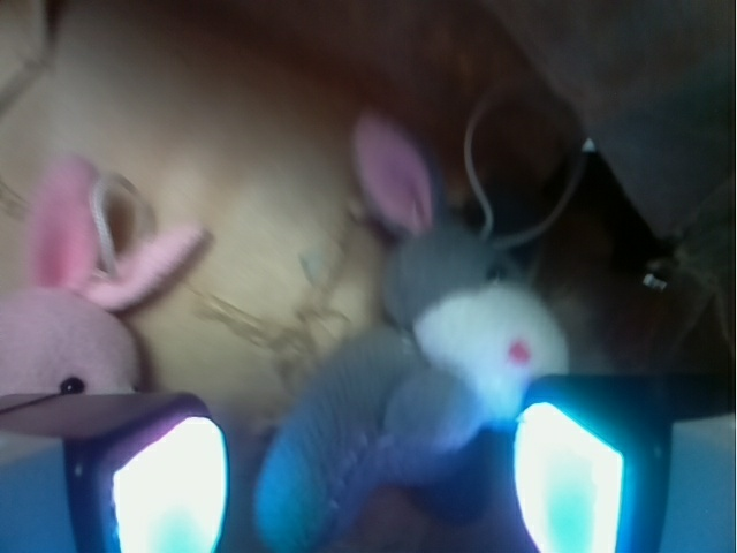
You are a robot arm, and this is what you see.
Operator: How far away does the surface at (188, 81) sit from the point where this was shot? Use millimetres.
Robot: approximately 102 mm
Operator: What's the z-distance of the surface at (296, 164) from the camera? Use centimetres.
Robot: approximately 10.4 cm
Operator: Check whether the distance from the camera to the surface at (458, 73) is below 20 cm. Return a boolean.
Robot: true
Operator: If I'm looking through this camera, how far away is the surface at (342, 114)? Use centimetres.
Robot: approximately 10.4 cm
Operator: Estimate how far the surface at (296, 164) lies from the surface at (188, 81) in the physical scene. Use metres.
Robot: approximately 0.038 m
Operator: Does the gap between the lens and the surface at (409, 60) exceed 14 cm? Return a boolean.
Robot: false
